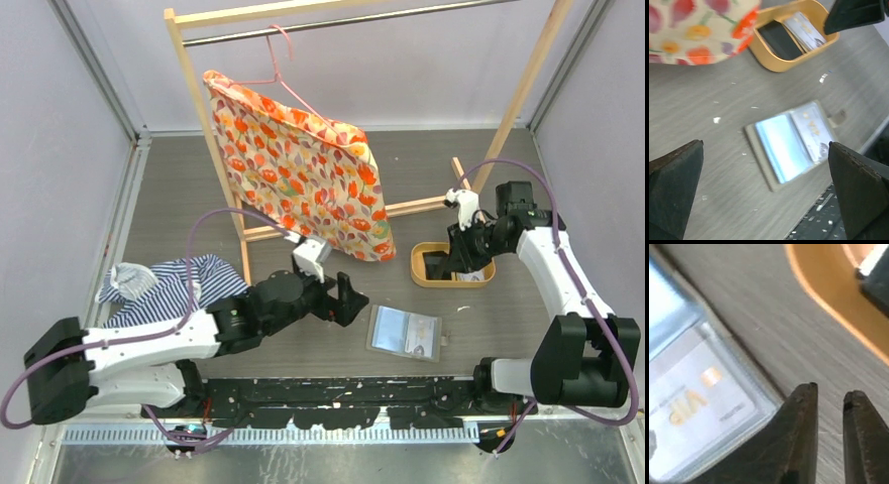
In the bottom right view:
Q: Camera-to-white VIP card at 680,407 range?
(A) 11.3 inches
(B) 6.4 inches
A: A
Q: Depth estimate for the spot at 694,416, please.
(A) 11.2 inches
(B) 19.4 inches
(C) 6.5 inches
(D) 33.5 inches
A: A
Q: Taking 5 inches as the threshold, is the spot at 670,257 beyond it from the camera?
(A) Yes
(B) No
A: A
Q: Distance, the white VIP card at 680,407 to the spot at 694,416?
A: 0.4 inches
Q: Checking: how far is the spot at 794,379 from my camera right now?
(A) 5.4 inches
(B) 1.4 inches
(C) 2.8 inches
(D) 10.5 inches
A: D
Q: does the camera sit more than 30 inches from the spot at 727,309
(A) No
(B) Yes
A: A
